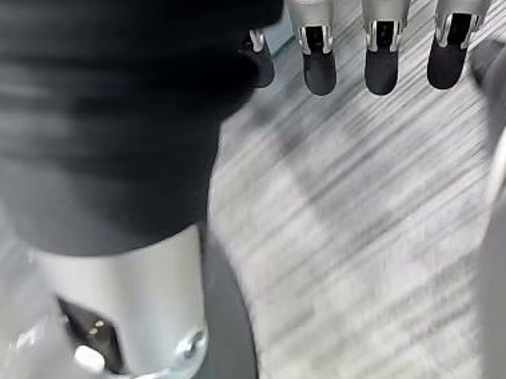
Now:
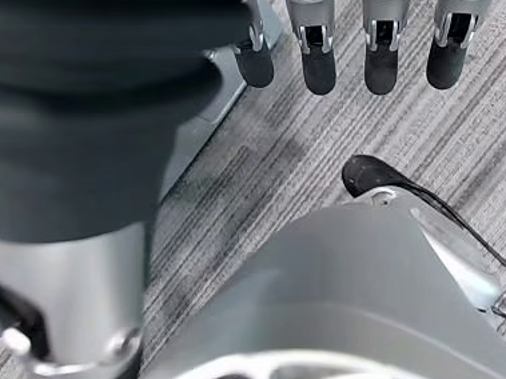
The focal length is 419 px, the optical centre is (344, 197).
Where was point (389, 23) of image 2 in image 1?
on the gripper
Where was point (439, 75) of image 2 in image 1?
on the gripper
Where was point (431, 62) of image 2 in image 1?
on the gripper
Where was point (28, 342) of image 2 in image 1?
on the gripper
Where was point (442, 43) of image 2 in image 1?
on the gripper
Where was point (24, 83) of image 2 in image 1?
on the gripper
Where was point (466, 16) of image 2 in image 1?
on the gripper
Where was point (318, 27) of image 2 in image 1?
on the gripper
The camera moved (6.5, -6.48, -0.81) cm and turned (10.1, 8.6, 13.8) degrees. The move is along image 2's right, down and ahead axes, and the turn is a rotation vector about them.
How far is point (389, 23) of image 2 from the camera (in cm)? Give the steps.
Match in image 1: it moves with the camera, so can't triangulate
Depth by eye ≈ 16.1 cm
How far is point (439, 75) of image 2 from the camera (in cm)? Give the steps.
Match in image 1: it moves with the camera, so can't triangulate
Depth by eye ≈ 18.0 cm
